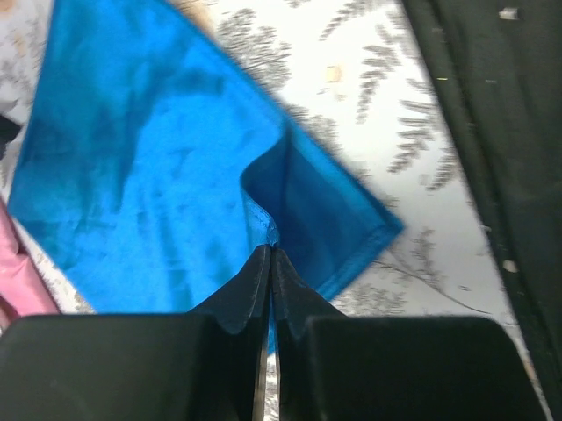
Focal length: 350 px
How far does the camera sit from point (155,190) (m)? Just the number. 0.235
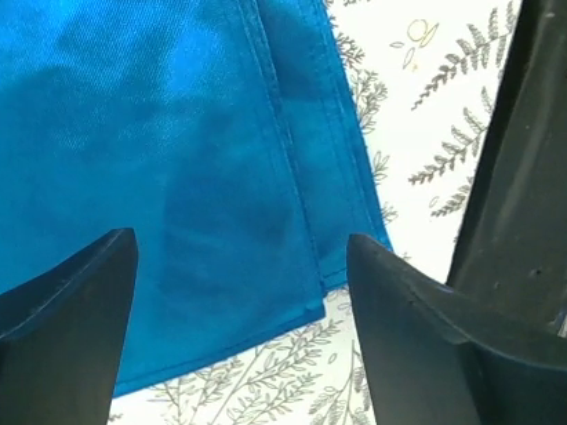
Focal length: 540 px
How far does the camera sit from point (73,105) (m)? Just the number. 0.159
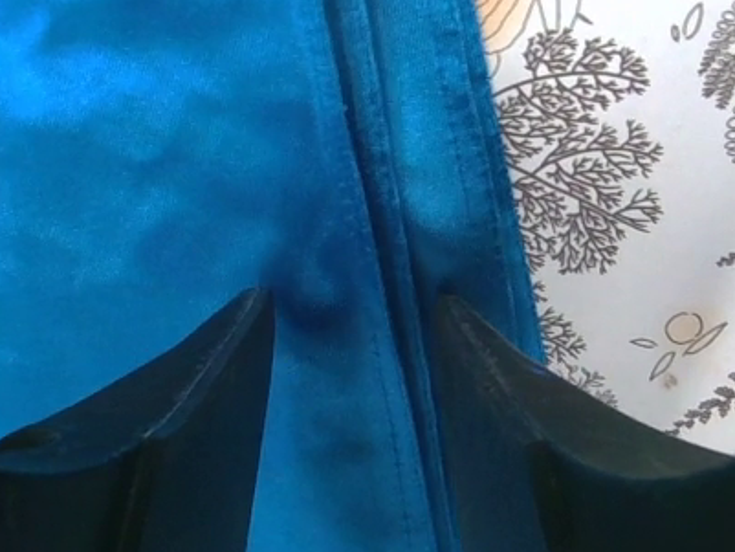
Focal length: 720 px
How far does the camera sit from point (407,173) (m)? Just the number. 0.140
